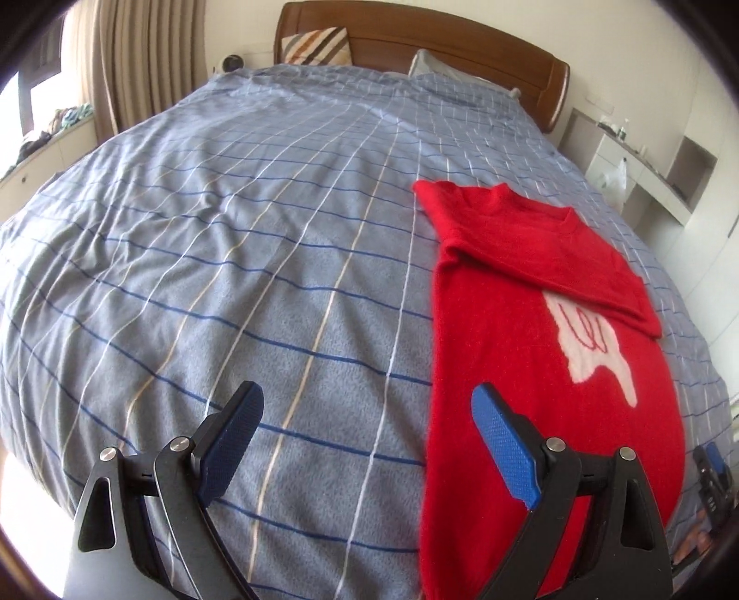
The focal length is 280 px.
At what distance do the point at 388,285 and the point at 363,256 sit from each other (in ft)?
0.120

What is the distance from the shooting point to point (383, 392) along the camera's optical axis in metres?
0.159

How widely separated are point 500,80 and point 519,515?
188.5 cm

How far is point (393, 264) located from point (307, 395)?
0.424 feet

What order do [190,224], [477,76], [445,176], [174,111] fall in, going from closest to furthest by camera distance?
[190,224] < [445,176] < [174,111] < [477,76]

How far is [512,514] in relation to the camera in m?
0.112

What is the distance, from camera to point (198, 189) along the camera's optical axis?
0.907ft

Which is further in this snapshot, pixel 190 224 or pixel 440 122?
pixel 440 122

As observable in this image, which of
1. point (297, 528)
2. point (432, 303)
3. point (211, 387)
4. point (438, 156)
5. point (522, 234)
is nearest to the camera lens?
point (297, 528)

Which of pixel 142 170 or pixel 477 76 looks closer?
pixel 142 170

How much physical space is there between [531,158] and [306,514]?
2.980 ft

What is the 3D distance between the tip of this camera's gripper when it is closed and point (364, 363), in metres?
0.039

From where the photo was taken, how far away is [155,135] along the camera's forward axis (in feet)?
1.309

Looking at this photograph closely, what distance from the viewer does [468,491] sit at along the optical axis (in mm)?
122

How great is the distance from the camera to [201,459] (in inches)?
2.43

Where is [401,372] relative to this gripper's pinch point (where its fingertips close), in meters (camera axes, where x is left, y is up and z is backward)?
(-0.022, -0.005, -0.039)

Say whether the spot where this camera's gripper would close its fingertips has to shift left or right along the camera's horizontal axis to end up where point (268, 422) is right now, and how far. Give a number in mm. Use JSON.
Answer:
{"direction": "left", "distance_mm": 53}

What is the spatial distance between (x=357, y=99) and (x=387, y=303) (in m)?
0.822

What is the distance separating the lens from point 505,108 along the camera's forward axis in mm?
1020

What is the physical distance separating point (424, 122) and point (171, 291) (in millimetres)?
739

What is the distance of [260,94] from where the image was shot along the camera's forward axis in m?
0.679

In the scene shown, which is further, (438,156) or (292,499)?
(438,156)

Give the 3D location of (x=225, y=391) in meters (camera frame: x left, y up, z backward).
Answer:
(0.081, -0.049, -0.146)

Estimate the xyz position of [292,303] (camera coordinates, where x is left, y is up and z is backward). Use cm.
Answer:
(5.1, 0.2, -19.2)

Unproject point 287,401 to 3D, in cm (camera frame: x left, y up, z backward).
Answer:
(4.4, -5.3, -14.9)

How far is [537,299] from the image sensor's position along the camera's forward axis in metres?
0.226

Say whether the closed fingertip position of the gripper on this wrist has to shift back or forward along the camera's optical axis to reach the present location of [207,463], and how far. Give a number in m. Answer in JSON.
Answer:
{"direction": "back", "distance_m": 0.068}
